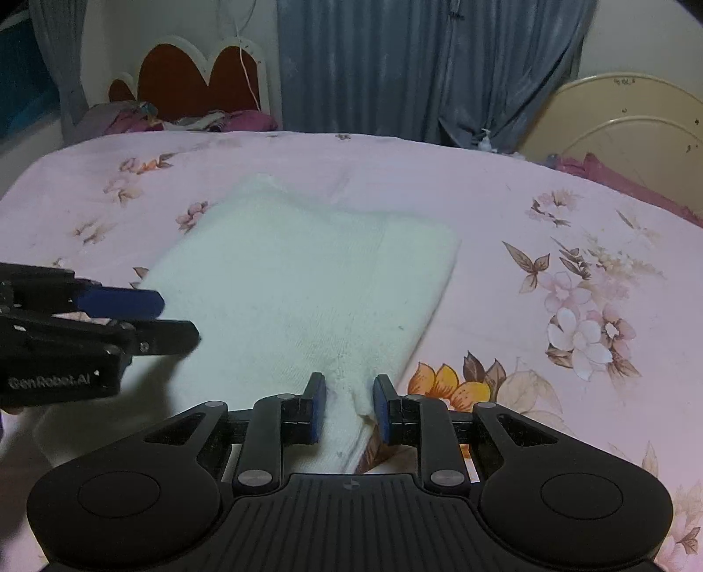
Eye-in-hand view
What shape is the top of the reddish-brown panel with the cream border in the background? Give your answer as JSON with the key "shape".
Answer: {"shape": "heart"}
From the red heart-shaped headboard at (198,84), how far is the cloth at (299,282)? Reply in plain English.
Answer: The Euclidean distance from the red heart-shaped headboard at (198,84) to the cloth at (299,282) measures 186.3 centimetres.
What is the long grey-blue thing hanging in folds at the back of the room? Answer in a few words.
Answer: A curtain
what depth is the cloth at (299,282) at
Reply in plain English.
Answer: The cloth at (299,282) has a depth from the camera of 17.6 centimetres.
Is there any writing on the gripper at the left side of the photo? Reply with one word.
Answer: Yes
